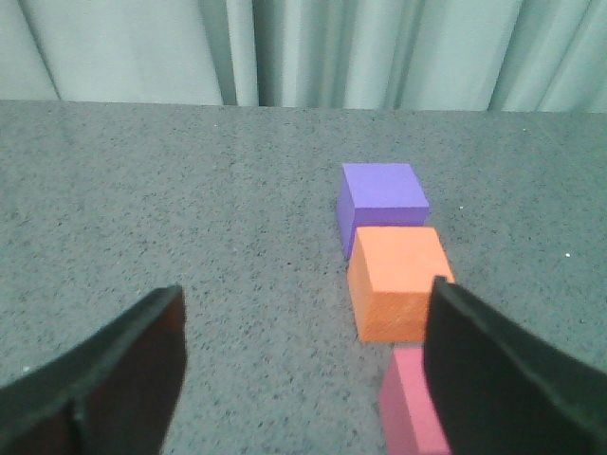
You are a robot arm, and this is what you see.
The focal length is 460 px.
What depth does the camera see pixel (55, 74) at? 564 mm
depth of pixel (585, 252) 424 mm
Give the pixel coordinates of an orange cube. (397, 284)
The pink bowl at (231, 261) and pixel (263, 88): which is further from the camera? I don't see any pink bowl in this image.
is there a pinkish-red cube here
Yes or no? Yes
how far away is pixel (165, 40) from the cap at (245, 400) I can't see the cap here.
